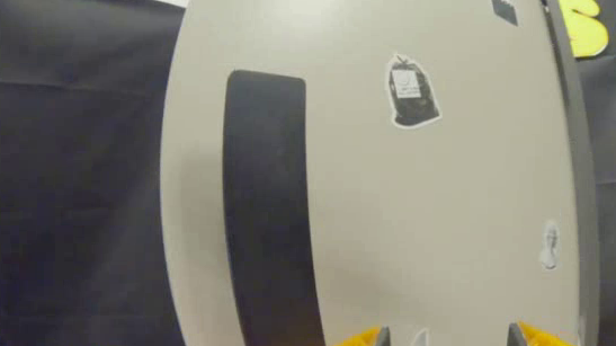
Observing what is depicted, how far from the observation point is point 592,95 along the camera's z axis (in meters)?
0.684

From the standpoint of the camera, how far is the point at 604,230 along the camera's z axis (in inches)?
24.82

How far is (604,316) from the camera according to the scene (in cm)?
59.3

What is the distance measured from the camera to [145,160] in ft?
3.810

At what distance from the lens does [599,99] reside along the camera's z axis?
67.0 cm

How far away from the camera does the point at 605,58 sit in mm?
659

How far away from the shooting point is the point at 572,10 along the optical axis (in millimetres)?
722
